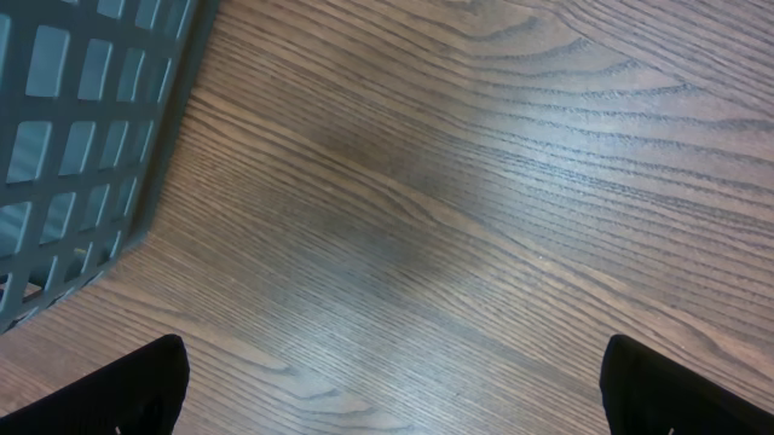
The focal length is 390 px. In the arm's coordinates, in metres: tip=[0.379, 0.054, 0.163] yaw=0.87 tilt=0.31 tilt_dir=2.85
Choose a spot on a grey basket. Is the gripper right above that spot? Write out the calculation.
Grey basket: at (100, 56)
Spot straight below the gripper: (420, 225)
Offset right in the picture ≈ -0.132 m
Offset up in the picture ≈ 0.088 m
Picture right, in the arm's axes = (cos(yaw), sin(yaw)) = (cos(0.87), sin(0.87)) = (0.645, 0.764)
Picture up, in the arm's axes = (-sin(yaw), cos(yaw)) = (-0.764, 0.645)
Move = offset right × picture right + offset up × picture up = -0.132 × (0.645, 0.764) + 0.088 × (-0.764, 0.645) = (-0.152, -0.044) m
Goal = tip + move = (0.379, 0.054) + (-0.152, -0.044) = (0.227, 0.010) m
Length of the move = √((-0.152)² + (-0.044)²) = 0.158 m
Lined up (within 0.02 m)? 0.158 ≥ 0.02, so no
